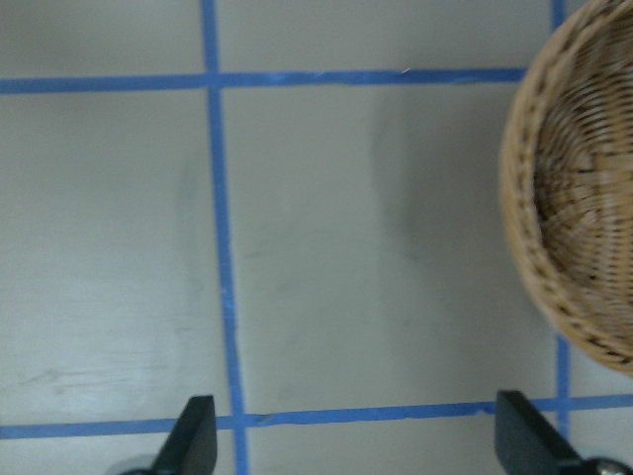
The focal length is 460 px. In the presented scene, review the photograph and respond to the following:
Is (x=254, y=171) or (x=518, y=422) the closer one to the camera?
(x=518, y=422)

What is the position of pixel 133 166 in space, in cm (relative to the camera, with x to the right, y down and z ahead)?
(-12.7, -4.5, 30.6)

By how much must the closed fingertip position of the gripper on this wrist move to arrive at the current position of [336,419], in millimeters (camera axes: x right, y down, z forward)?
(0, 73, 169)

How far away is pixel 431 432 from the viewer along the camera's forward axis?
13.13 inches

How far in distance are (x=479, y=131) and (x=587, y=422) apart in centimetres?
23.1

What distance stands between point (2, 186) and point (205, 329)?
16.5cm

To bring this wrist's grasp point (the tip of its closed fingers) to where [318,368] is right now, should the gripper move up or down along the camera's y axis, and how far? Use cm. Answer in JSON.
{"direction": "down", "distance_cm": 3.5}

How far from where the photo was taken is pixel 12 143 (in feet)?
0.987

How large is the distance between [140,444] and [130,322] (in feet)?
0.294

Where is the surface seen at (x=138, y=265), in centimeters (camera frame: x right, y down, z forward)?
(-12.5, 2.1, 31.2)

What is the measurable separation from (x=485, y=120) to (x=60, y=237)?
299mm

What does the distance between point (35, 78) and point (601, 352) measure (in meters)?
0.386

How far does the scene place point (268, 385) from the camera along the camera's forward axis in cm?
32.4

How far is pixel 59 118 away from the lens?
0.300 meters

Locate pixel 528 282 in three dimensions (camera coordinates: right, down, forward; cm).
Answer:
(11.5, 2.7, 25.6)

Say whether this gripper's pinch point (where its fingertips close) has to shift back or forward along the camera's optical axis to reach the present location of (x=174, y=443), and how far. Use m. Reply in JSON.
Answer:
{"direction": "back", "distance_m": 0.044}

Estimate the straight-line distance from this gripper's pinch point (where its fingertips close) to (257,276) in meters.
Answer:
0.169

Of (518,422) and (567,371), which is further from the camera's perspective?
(567,371)

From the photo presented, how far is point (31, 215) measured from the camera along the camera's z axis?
0.306 meters

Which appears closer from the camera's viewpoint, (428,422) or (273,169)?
(273,169)

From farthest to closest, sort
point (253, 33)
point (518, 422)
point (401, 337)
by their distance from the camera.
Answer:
point (401, 337) > point (253, 33) > point (518, 422)

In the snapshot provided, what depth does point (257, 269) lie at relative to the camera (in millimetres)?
316

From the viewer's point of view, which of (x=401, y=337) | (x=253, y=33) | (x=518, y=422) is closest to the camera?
(x=518, y=422)

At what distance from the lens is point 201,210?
0.310 meters

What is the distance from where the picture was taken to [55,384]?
1.040 feet

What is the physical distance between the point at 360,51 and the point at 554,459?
266 millimetres

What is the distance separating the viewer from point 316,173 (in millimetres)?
312
